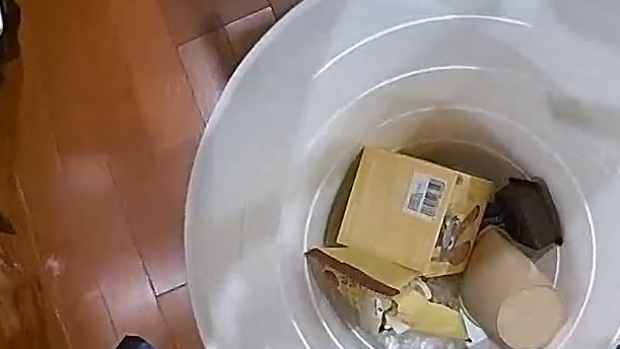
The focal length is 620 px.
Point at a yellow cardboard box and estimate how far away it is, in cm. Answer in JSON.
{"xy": [412, 210], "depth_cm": 42.8}
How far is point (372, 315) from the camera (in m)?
0.42
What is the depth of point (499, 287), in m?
0.43
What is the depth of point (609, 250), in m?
0.41
